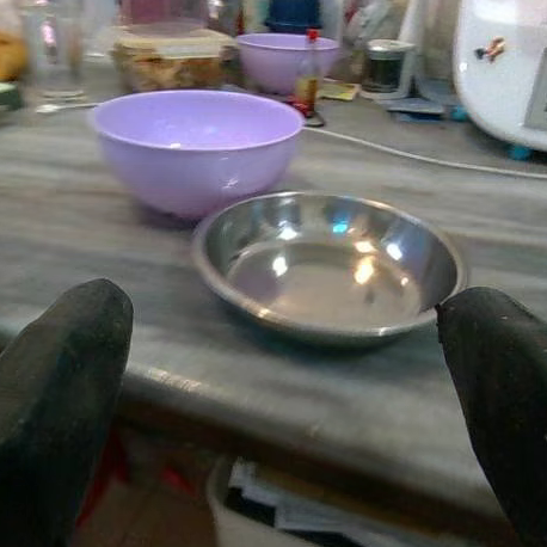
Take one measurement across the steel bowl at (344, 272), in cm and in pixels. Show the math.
True size ≈ 12.7 cm
Endpoints: (191, 253), (462, 287)
Size in the image = √((462 − 191)² + (287 − 253)²) = 273 px
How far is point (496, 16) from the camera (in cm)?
47.1
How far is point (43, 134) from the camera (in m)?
0.479
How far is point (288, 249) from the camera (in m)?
0.276
